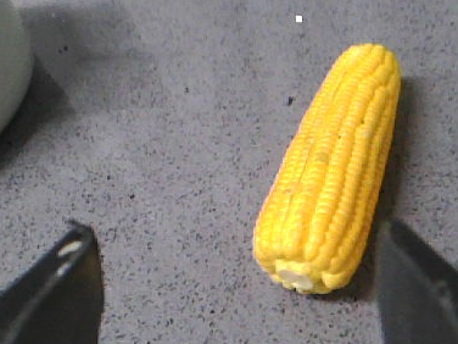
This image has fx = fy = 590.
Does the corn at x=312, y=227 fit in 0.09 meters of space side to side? Yes
